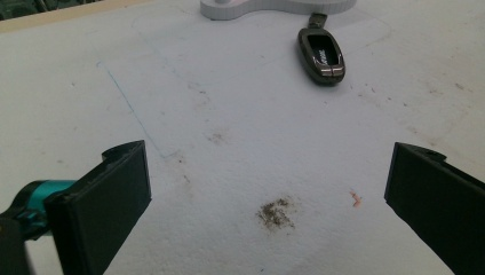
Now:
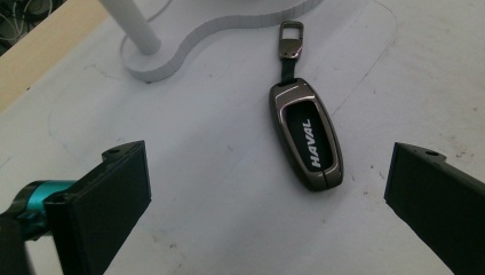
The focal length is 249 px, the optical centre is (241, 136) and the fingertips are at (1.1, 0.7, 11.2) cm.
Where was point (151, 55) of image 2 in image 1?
[221, 3]
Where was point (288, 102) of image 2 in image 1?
[311, 33]
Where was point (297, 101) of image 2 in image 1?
[318, 34]
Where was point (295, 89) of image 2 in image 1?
[317, 30]
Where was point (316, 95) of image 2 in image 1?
[332, 36]
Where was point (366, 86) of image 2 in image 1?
[367, 50]
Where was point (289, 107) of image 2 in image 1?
[312, 37]
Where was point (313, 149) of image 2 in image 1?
[324, 61]
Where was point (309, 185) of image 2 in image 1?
[318, 83]
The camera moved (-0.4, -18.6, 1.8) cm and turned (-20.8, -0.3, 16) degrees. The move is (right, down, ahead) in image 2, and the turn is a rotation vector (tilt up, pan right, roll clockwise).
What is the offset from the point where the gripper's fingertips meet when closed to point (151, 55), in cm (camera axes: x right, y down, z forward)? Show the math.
In image 1: (221, 3)
Lens distortion: small
With the camera's turn undone = (221, 3) rotated by (20.8, 0.3, -16) degrees = (153, -131)
Parallax in y = -131 - 55 = -186 px
Pixels from centre = -131 - 136 = -267 px
Depth = (focal length × move down - pixels from centre × move ahead) / parallax = (249 × (-18.6) - (-267) × 1.8) / (-186) = (-4631.4 - (-480.6)) / (-186) = -4150.8 / (-186) = 22.3 cm
Right of the camera = (x - centre x) × depth / focal length = (151 - 241) × 22.3 / 249 = -8.1 cm
Down from the camera = (y - centre y) × depth / focal length = (55 - 136) × 22.3 / 249 = -7.3 cm
Offset = (right, down, depth) - fingertips = (-8.1, -7.3, 22.3) - (1.1, 0.7, 11.2) = (-9.2, -8.0, 11.1) cm
Between the fingers? no
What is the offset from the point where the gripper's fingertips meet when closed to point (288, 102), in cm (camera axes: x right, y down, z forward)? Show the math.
In image 1: (311, 33)
Lens distortion: small
With the camera's turn undone = (311, 33) rotated by (20.8, 0.3, -16) degrees = (278, -120)
Parallax in y = -120 - 102 = -222 px
Pixels from centre = -120 - 136 = -256 px
Depth = (focal length × move down - pixels from centre × move ahead) / parallax = (249 × (-18.6) - (-256) × 1.8) / (-222) = (-4631.4 - (-460.8)) / (-222) = -4170.6 / (-222) = 18.8 cm
Right of the camera = (x - centre x) × depth / focal length = (288 - 241) × 18.8 / 249 = 3.5 cm
Down from the camera = (y - centre y) × depth / focal length = (102 - 136) × 18.8 / 249 = -2.6 cm
Offset = (right, down, depth) - fingertips = (3.5, -2.6, 18.8) - (1.1, 0.7, 11.2) = (2.4, -3.3, 7.6) cm
Between the fingers? no
